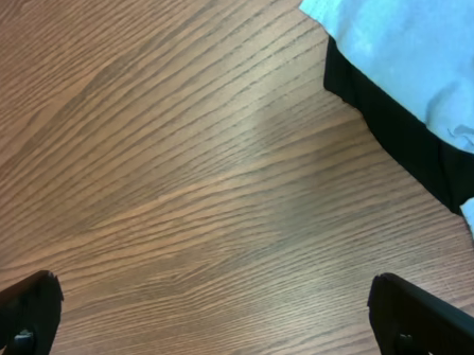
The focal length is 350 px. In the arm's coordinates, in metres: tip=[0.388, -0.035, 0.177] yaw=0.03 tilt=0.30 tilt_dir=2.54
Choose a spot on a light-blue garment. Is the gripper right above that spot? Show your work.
Light-blue garment: pixel (446, 37)
Going straight down, the gripper lands at: (272, 152)
Offset right in the picture: about 0.100 m
Offset up in the picture: about 0.080 m
Picture right, in the arm's axes = (cos(yaw), sin(yaw)) = (cos(0.03), sin(0.03)) = (1.000, 0.030)
Picture up, in the arm's axes = (-sin(yaw), cos(yaw)) = (-0.030, 1.000)
Move = offset right * picture right + offset up * picture up = 0.100 * (1.000, 0.030) + 0.080 * (-0.030, 1.000) = (0.098, 0.083) m
Goal = tip + move = (0.388, -0.035) + (0.098, 0.083) = (0.486, 0.048) m
Distance to move = sqrt(0.098^2 + 0.083^2) = 0.128 m
Lined up (within 0.02 m)? 0.128 >= 0.02, so no
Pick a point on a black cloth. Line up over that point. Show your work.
Black cloth: pixel (446, 170)
Going straight down, the gripper lands at: (272, 152)
Offset right in the picture: about 0.117 m
Offset up in the picture: about -0.003 m
Picture right, in the arm's axes = (cos(yaw), sin(yaw)) = (cos(0.03), sin(0.03)) = (1.000, 0.030)
Picture up, in the arm's axes = (-sin(yaw), cos(yaw)) = (-0.030, 1.000)
Move = offset right * picture right + offset up * picture up = 0.117 * (1.000, 0.030) + (-0.003) * (-0.030, 1.000) = (0.117, 0.001) m
Goal = tip + move = (0.388, -0.035) + (0.117, 0.001) = (0.505, -0.034) m
Distance to move = sqrt(0.117^2 + 0.001^2) = 0.117 m
Lined up already (within 0.02 m)? 0.117 >= 0.02, so no
